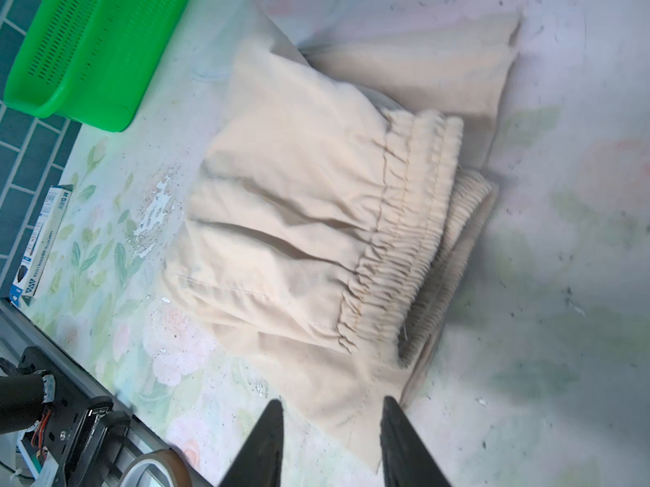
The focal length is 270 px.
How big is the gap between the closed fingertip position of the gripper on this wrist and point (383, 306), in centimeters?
8.5

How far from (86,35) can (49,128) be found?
27.3cm

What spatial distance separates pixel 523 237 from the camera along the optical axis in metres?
0.18

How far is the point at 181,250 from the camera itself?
0.26 m

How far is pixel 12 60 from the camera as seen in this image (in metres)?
0.50

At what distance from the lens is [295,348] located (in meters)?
0.22

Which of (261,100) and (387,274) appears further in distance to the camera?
(261,100)

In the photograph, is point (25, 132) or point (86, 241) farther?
point (25, 132)

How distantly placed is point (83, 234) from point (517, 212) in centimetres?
57.3

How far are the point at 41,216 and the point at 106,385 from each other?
13.82 inches

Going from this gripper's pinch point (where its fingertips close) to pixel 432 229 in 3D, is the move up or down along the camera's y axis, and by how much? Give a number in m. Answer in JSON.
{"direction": "up", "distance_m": 0.061}

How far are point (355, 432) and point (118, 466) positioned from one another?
0.28 metres

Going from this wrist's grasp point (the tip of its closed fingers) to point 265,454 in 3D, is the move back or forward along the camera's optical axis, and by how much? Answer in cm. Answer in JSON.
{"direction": "back", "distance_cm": 2.4}

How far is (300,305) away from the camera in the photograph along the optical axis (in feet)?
0.60

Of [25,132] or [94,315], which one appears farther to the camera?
[25,132]

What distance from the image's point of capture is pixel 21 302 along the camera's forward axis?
0.46 meters

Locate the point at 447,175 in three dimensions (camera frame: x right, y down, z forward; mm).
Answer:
(74, -38, 166)

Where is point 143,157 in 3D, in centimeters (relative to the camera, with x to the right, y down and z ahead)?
(-27.1, -11.9, 41.6)

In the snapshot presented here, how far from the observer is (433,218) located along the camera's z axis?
0.554ft

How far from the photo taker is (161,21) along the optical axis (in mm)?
449

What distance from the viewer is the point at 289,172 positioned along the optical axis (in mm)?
222

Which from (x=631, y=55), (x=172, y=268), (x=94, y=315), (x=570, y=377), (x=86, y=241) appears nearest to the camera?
(x=570, y=377)

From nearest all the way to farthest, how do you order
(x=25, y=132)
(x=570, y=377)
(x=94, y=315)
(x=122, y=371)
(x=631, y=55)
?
(x=570, y=377) → (x=631, y=55) → (x=122, y=371) → (x=94, y=315) → (x=25, y=132)

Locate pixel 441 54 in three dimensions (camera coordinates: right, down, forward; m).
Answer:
(0.100, -0.151, 0.239)

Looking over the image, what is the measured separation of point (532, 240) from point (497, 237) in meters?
0.02

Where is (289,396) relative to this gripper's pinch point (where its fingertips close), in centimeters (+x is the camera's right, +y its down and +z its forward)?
(-2.8, 6.3, 12.8)

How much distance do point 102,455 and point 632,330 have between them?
45.3cm
